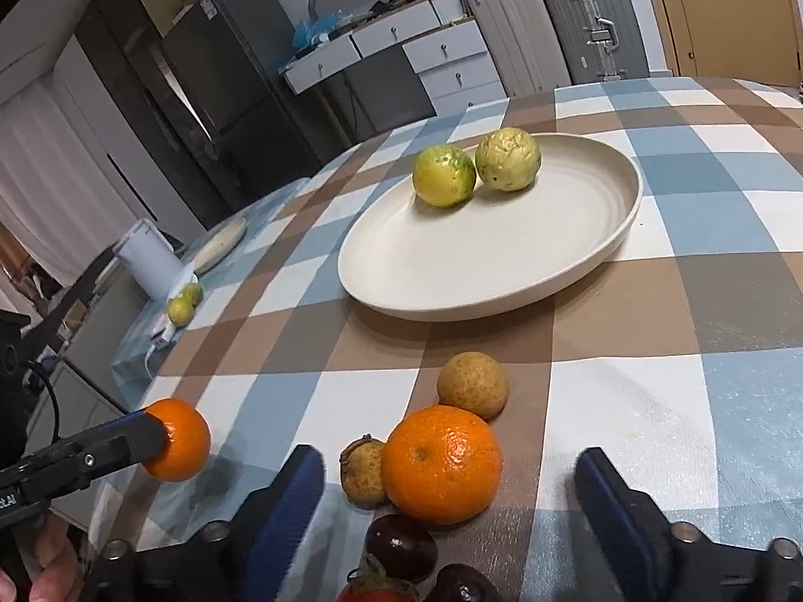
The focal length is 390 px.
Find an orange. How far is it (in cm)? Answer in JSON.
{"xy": [442, 460], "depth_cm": 12.2}
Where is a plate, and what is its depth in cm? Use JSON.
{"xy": [498, 252], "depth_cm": 22.7}
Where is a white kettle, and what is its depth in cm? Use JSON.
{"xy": [144, 249], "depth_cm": 84.9}
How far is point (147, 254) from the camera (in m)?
0.860
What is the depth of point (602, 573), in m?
0.107
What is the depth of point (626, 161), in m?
0.204
